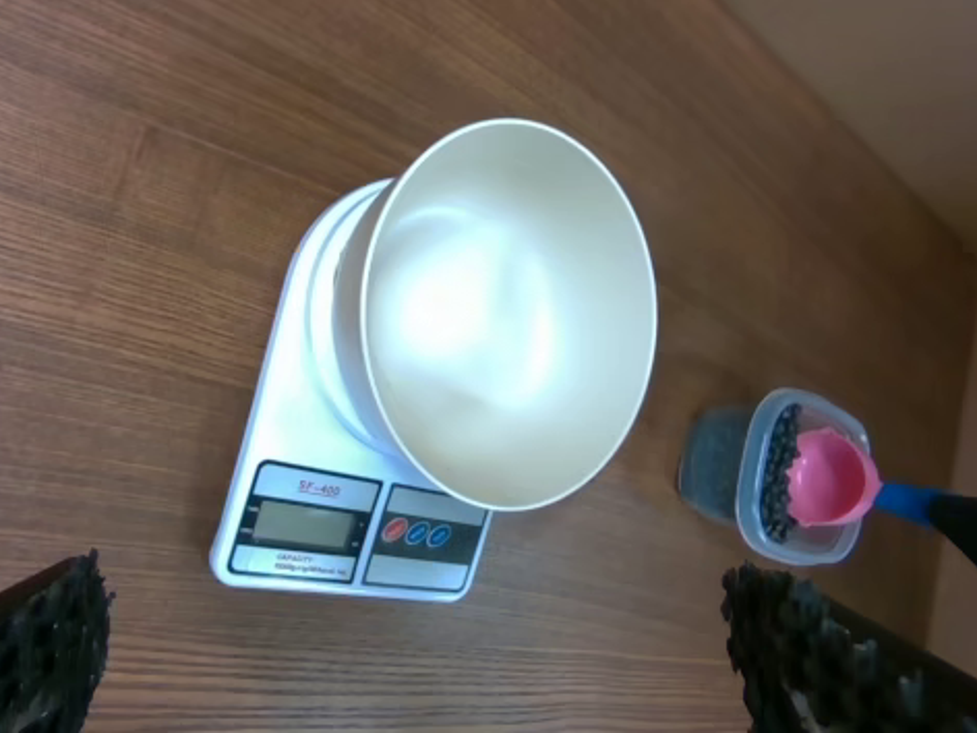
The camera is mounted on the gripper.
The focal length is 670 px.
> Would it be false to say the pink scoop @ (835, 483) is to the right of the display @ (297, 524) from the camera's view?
no
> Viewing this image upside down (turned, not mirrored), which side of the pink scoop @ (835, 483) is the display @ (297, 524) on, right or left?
right
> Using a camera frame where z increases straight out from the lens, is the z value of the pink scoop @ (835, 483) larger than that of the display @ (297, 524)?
yes
